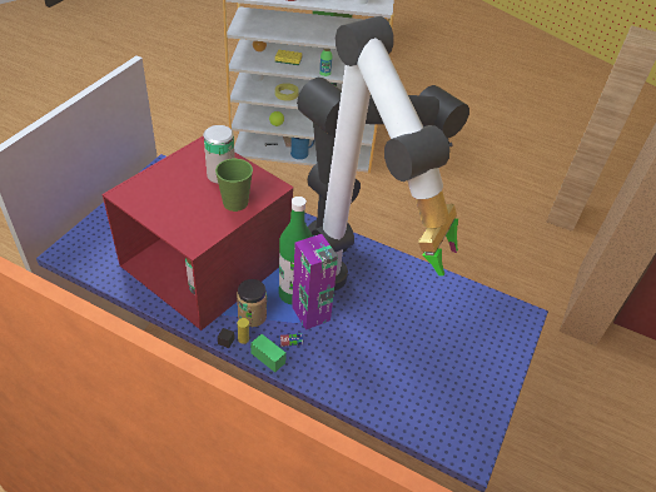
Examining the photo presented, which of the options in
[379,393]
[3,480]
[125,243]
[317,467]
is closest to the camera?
[317,467]

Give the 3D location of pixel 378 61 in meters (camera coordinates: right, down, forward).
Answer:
(0.084, -0.304, 1.044)

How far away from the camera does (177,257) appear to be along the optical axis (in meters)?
1.59

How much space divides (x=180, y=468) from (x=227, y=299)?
0.57 meters

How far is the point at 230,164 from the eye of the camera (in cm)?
136.6

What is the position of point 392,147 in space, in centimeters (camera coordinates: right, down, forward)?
(10.0, -15.3, 98.1)

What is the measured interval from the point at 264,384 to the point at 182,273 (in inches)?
28.47

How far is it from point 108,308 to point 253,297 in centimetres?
81.1

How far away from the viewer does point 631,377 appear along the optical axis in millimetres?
2268

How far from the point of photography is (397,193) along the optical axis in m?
2.88

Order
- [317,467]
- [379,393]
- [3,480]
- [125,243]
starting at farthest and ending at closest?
1. [3,480]
2. [125,243]
3. [379,393]
4. [317,467]

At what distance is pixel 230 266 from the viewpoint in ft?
4.61

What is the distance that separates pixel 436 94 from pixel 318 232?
16.56 inches

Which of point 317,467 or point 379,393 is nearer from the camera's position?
point 317,467

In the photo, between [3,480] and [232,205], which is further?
[3,480]

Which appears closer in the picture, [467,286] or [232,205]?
[232,205]

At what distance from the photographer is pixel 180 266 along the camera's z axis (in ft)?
5.15

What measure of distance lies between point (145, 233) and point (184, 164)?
21.9 cm

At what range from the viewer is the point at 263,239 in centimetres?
146.2

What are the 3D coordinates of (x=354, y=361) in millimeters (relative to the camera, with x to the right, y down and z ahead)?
(60, 258, 1417)

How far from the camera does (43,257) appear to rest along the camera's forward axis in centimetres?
156.4

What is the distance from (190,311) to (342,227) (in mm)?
409

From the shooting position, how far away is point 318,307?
1.43 meters
